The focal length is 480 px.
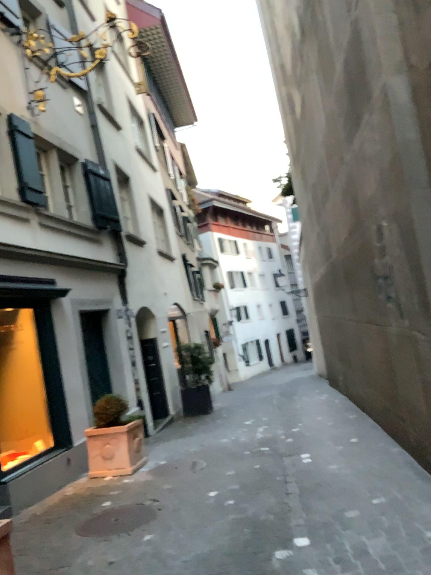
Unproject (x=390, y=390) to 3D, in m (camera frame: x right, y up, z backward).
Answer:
(1.68, -1.04, -4.58)

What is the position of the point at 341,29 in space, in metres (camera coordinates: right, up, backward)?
(1.12, 2.22, -4.24)

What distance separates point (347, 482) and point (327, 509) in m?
0.56

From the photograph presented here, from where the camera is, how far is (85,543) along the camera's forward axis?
142 inches

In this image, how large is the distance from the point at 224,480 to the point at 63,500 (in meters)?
1.68

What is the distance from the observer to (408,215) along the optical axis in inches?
123

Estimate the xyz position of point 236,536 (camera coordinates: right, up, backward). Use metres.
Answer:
(0.15, -1.75, -3.30)

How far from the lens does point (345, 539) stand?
2979 millimetres

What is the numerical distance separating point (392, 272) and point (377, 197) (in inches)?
23.5

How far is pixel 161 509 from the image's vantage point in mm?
4113

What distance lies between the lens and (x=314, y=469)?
4527mm

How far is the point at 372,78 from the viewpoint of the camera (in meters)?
3.39

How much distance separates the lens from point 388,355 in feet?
14.9

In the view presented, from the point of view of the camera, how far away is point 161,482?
16.2 feet

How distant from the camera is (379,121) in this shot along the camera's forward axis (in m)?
3.37
